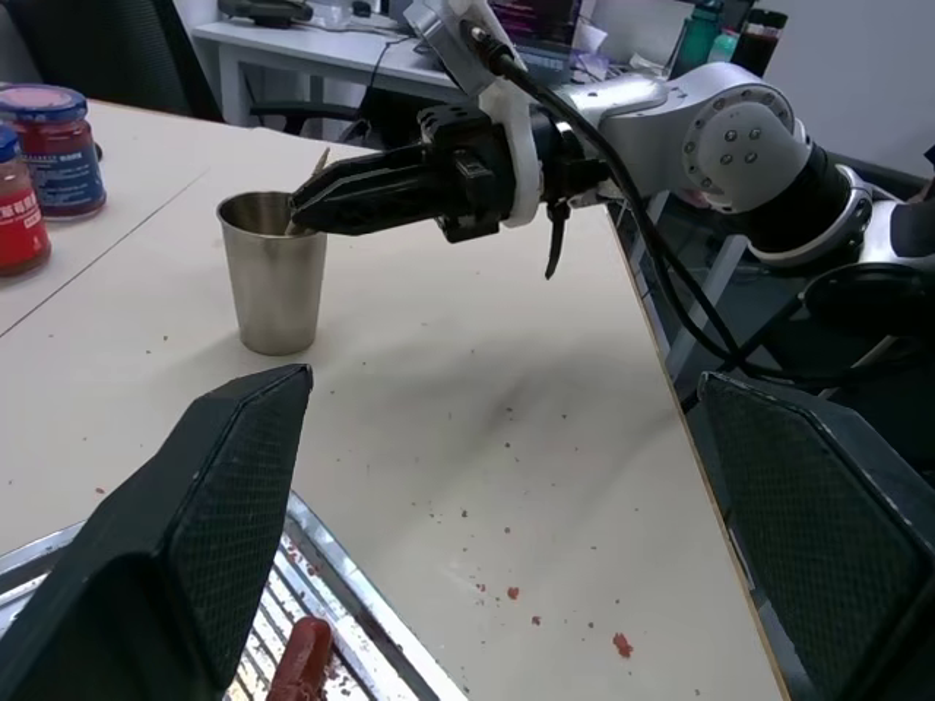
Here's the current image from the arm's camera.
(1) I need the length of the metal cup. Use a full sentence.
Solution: The longest visible dimension of the metal cup is 9.7 centimetres.
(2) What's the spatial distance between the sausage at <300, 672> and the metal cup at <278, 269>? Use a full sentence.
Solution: The distance separating the sausage at <300, 672> and the metal cup at <278, 269> is roughly 20.5 centimetres.
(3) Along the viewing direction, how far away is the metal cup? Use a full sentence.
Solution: Relative to the camera, the metal cup sits at a depth of 31.9 centimetres.
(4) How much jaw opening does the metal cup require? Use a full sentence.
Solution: The true width of the metal cup is 5.2 centimetres.
